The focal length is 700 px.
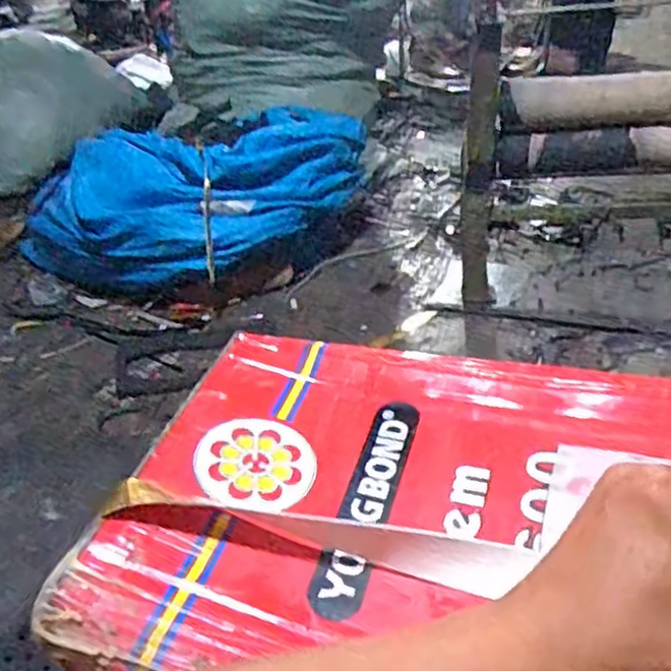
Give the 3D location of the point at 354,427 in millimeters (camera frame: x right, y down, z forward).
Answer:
(11, 54, 411)

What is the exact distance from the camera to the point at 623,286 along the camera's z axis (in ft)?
4.215

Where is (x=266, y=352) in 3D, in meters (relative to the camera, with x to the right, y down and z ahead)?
(-0.045, 0.011, 0.456)

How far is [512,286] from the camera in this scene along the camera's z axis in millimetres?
1305

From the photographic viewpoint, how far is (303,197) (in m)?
1.272

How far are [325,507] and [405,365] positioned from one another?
11.1 cm

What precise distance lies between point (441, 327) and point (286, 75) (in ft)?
2.507

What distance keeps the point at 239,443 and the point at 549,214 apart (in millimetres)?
1230

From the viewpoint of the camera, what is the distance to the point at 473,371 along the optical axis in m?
0.436

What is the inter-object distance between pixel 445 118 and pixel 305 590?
2.011 metres

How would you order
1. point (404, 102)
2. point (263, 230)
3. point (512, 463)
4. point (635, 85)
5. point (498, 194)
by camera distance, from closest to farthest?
point (512, 463), point (635, 85), point (263, 230), point (498, 194), point (404, 102)

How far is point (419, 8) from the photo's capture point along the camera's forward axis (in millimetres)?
2233

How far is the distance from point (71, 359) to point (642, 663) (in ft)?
3.833

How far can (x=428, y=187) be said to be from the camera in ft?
5.412

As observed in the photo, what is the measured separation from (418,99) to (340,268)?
106.0 cm

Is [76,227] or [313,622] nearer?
[313,622]

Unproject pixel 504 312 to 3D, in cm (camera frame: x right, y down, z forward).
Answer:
(30.1, -4.1, 125.8)

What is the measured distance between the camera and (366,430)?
41.1 cm

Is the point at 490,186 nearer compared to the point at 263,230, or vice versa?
the point at 263,230

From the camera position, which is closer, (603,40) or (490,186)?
(490,186)

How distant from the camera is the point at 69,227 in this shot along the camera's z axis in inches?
50.94

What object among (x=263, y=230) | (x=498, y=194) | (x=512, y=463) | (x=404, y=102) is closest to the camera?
(x=512, y=463)

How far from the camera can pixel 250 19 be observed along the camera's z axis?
61.33 inches
